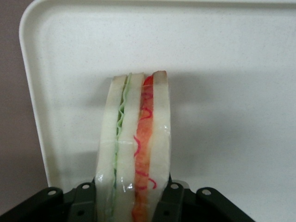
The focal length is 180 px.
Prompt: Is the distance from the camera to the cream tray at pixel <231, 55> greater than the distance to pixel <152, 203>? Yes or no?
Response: Yes.

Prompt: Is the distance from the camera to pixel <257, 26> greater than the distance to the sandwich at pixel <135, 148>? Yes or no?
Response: Yes.

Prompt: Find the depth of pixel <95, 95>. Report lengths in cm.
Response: 16.6 cm.

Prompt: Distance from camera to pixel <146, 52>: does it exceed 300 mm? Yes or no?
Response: No.

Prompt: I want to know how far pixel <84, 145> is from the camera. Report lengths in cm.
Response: 18.1 cm.

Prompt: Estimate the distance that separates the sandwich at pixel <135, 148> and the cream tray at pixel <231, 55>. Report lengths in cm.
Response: 12.0 cm.

